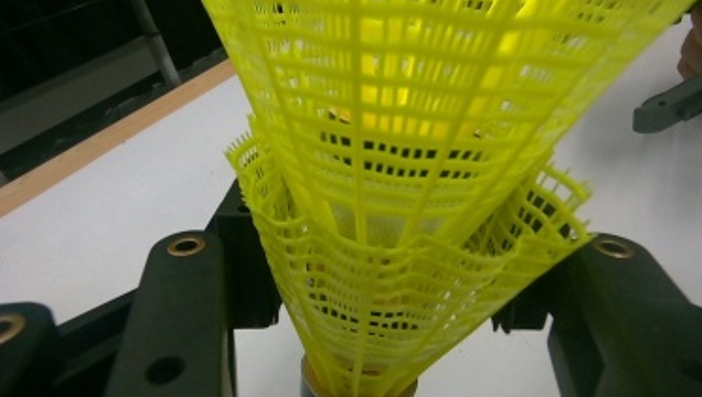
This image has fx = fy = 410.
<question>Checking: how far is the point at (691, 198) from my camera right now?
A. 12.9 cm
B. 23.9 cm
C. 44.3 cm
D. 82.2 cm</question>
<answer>B. 23.9 cm</answer>
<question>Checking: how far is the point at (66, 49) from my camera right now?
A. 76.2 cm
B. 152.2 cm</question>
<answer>B. 152.2 cm</answer>
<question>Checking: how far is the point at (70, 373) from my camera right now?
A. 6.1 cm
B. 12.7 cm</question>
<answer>A. 6.1 cm</answer>
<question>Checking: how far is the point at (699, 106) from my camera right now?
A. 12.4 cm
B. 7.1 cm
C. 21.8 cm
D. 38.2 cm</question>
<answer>C. 21.8 cm</answer>
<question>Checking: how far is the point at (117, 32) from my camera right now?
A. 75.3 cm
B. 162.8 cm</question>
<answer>B. 162.8 cm</answer>
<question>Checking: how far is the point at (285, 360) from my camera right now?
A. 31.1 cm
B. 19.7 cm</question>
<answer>B. 19.7 cm</answer>
